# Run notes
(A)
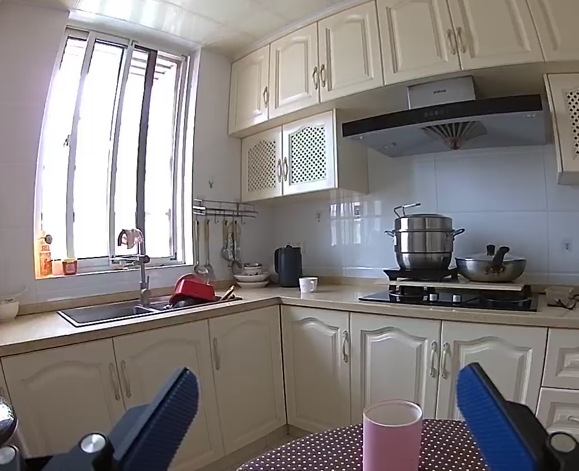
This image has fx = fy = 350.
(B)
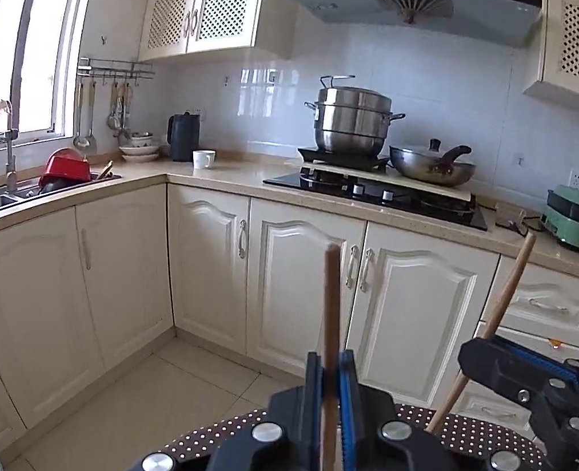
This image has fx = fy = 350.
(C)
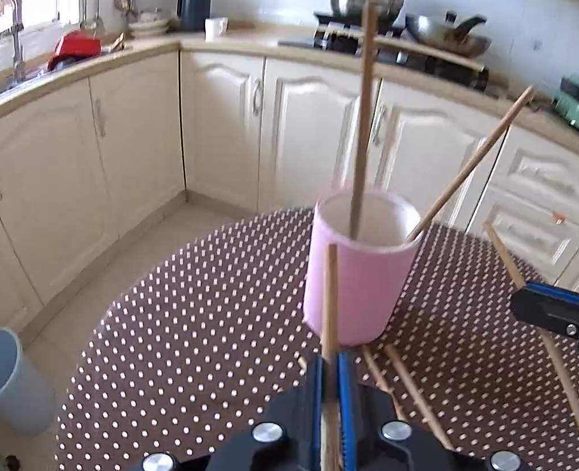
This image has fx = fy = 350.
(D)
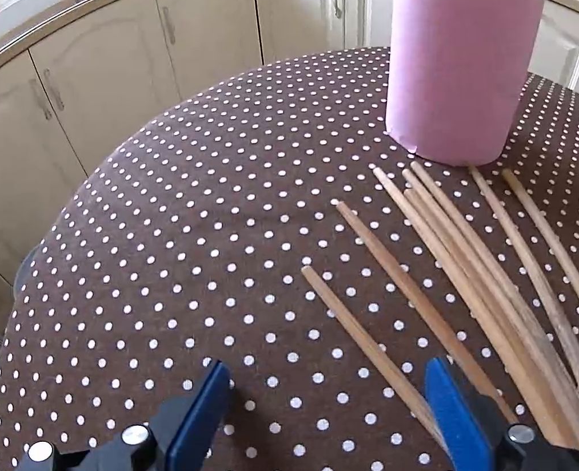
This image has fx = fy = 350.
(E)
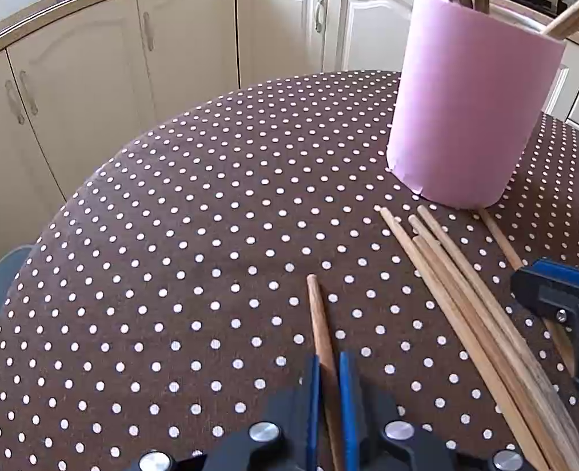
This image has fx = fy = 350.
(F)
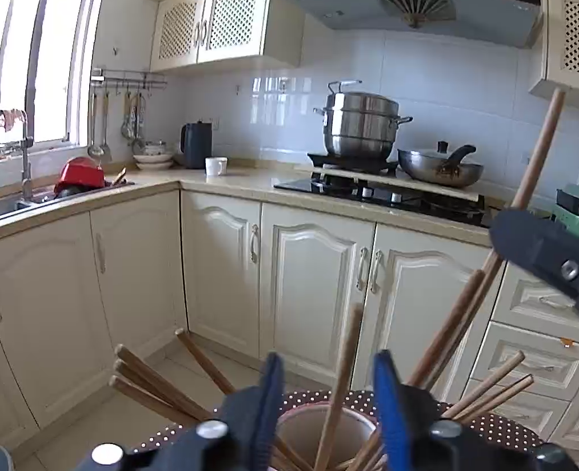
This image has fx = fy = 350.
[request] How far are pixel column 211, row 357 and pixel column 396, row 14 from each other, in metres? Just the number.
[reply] 1.69
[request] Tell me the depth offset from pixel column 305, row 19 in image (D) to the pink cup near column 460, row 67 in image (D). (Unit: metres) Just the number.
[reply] -1.00
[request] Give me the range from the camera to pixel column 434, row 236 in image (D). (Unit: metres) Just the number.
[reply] 0.15
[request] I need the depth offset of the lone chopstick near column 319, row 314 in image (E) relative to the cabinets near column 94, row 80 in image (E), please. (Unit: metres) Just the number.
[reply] -0.74
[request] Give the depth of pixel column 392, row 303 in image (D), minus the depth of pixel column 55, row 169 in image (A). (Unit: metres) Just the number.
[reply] -1.39
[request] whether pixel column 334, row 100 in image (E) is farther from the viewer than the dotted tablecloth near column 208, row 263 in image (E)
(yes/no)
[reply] Yes.
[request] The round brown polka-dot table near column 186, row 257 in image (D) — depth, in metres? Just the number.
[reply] 0.16
